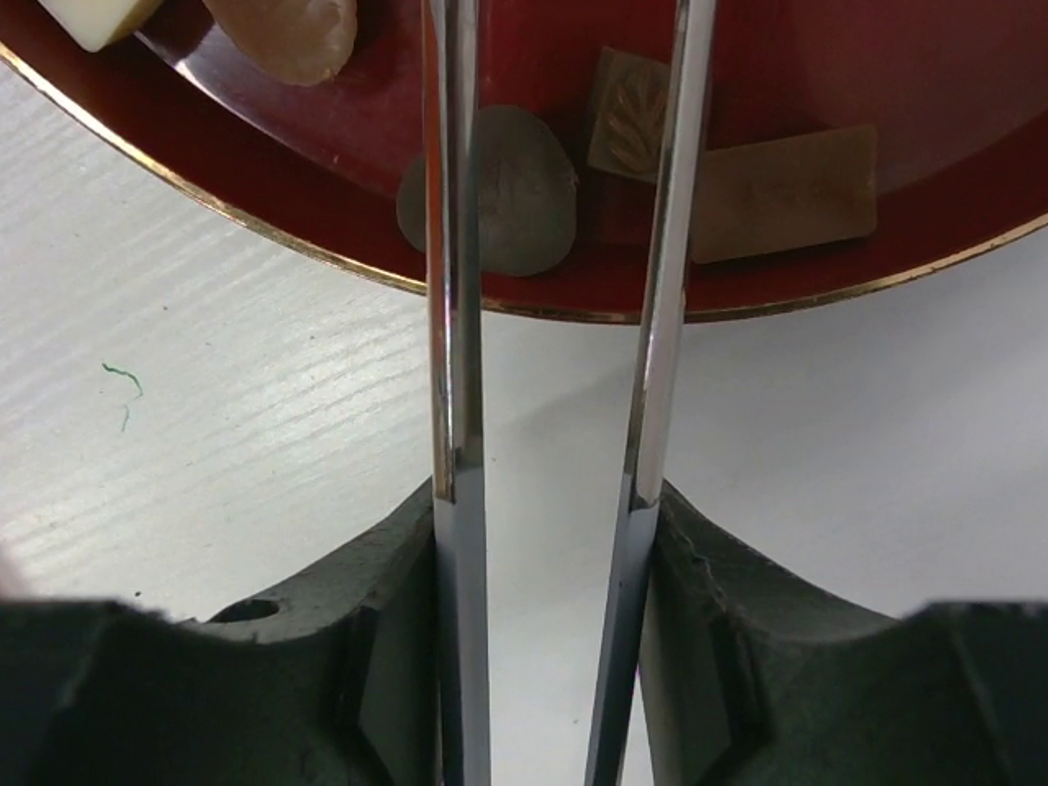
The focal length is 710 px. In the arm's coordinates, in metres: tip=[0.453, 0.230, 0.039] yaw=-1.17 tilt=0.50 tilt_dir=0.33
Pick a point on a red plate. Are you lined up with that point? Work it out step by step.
Red plate: at (1032, 97)
Spot straight below the gripper: (542, 422)
Gap right in the image ~ 0.098 m
Gap up in the image ~ 0.073 m
Image right, in the arm's axes = (cos(yaw), sin(yaw)) = (cos(-1.17), sin(-1.17)) = (0.390, -0.921)
Image up, in the arm's axes = (-sin(yaw), cos(yaw)) = (0.921, 0.390)
Move = gap right * image right + gap up * image up = 0.098 * (0.390, -0.921) + 0.073 * (0.921, 0.390) = (0.105, -0.062) m
Target = tip + move = (0.453, 0.230) + (0.105, -0.062) = (0.558, 0.168) m
Length of the move = sqrt(0.105**2 + (-0.062)**2) = 0.122 m
Lined up (within 0.02 m)? 0.122 >= 0.02, so no
